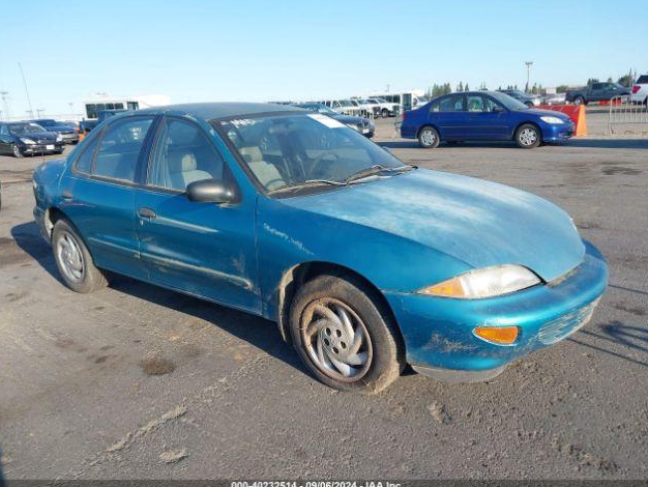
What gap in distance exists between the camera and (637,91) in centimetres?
2726

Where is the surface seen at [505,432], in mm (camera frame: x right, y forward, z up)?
(904, 2712, -941)

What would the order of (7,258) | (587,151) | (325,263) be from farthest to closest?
(587,151)
(7,258)
(325,263)

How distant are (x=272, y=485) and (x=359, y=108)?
39.2 meters

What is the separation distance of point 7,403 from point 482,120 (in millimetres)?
13860

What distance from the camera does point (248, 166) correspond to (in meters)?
3.49

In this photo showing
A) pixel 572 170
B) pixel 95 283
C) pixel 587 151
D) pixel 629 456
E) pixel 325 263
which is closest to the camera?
pixel 629 456

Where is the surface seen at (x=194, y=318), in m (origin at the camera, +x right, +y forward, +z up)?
(-1.02, 4.27, -0.59)

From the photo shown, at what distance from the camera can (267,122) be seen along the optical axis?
4.02m

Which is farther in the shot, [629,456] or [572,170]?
[572,170]

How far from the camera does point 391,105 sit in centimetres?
4571

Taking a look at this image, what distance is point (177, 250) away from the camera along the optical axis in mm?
3758

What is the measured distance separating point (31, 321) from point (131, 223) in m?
1.27

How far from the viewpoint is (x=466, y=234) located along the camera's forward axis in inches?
114

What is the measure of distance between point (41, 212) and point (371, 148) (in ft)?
10.7

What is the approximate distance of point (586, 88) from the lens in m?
43.4

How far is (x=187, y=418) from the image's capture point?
2.98 meters

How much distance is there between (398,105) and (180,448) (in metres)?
45.6

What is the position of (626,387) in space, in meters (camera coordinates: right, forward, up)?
(1.67, 3.01, -0.79)

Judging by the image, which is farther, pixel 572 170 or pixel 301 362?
pixel 572 170

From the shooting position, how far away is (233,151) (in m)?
3.57

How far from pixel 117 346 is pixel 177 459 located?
148 centimetres

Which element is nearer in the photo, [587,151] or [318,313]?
[318,313]
